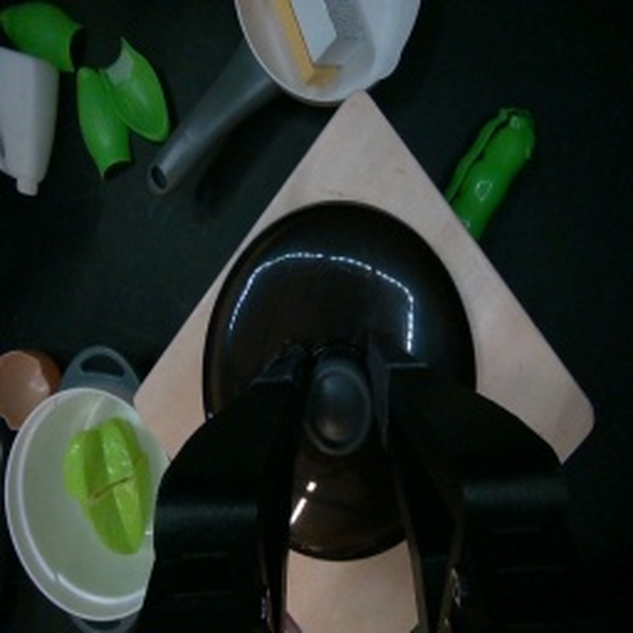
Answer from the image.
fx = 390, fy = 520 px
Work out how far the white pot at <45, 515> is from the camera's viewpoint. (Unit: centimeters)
Roughly 26.4cm from the viewpoint.

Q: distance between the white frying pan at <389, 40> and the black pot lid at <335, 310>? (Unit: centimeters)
The distance is about 16.7cm.

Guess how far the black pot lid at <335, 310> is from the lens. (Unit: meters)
Looks like 0.150m.

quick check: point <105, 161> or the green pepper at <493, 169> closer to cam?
The closer one is the green pepper at <493, 169>.

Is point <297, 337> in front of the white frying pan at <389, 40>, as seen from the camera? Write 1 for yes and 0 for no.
1

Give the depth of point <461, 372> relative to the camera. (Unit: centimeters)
15.6cm from the camera.

